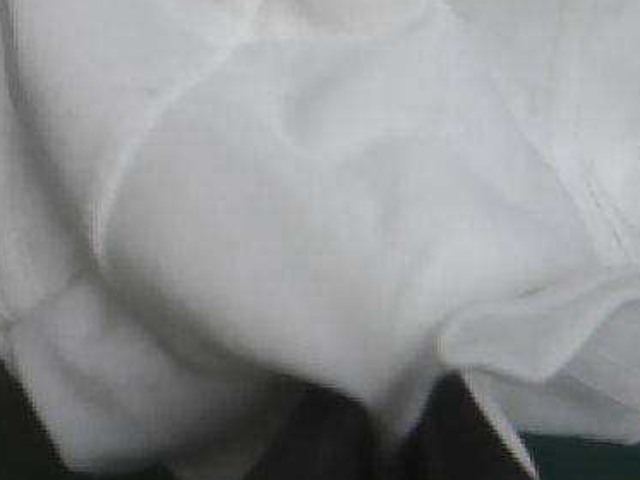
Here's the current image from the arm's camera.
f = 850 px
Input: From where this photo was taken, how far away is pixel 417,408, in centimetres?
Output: 9.9 centimetres.
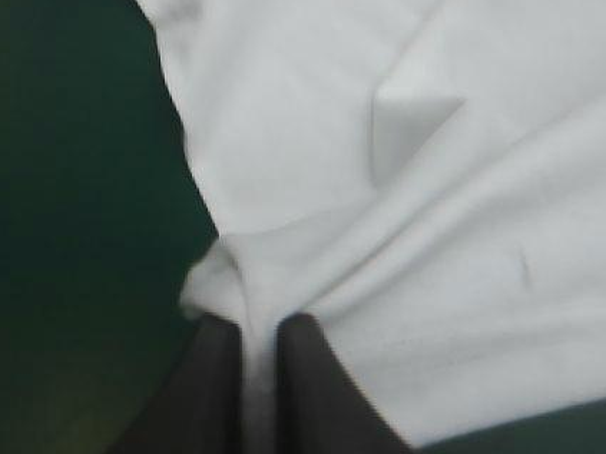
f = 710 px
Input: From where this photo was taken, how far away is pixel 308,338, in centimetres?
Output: 10.6 centimetres.
